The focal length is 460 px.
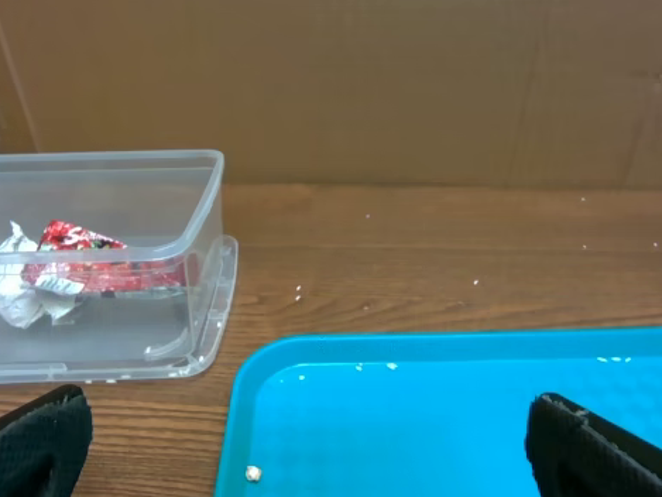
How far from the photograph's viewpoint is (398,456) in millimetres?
267

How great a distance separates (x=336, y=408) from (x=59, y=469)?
22.8 cm

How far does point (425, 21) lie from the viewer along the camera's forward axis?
517mm

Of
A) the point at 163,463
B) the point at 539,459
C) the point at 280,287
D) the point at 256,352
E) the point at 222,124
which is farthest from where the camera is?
the point at 222,124

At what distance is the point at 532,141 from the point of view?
0.580 metres

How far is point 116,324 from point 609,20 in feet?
1.900

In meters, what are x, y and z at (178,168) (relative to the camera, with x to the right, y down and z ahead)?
(-0.139, -0.073, 0.411)

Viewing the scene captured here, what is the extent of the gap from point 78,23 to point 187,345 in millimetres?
449

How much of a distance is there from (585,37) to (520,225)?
0.724 feet

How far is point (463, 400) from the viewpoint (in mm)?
304

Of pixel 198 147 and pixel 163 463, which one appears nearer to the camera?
pixel 163 463

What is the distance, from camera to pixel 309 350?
32.9cm

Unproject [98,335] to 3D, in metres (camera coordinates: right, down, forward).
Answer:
(-0.173, 0.064, 0.331)

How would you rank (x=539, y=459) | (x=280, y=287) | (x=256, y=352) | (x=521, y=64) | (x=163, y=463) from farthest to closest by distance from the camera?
(x=521, y=64) > (x=280, y=287) > (x=256, y=352) > (x=163, y=463) > (x=539, y=459)

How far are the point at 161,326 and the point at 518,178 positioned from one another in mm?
485

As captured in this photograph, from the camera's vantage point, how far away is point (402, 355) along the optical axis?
333 millimetres

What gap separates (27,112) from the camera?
0.595 metres

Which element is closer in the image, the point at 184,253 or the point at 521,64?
the point at 184,253

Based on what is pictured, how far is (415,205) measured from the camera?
0.561 meters

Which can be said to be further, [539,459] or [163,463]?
[163,463]

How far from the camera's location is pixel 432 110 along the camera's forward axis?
0.567 metres

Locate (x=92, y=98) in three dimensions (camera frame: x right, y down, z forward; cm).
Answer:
(-31.1, -19.6, 58.1)
